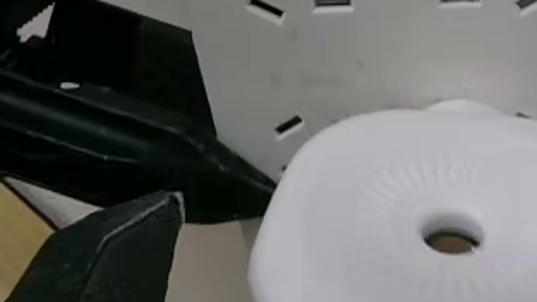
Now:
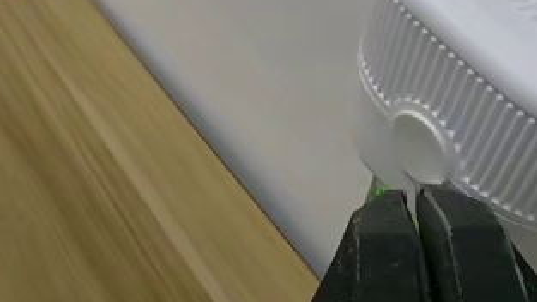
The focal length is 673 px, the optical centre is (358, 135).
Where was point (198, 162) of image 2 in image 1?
hidden
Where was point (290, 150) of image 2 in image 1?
hidden
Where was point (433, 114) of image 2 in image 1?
moved
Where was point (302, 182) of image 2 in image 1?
hidden
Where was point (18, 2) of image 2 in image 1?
out of view
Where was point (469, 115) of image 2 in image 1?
moved
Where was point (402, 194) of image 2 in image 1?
on the gripper
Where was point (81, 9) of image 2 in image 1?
out of view
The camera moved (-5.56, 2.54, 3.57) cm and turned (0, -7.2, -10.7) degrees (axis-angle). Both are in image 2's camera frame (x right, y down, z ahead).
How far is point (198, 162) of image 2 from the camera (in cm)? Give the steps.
Same point in image 1: hidden, so can't triangulate
Depth: about 41.9 cm
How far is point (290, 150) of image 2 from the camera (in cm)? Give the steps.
Same point in image 1: hidden, so can't triangulate
Depth: about 35.1 cm
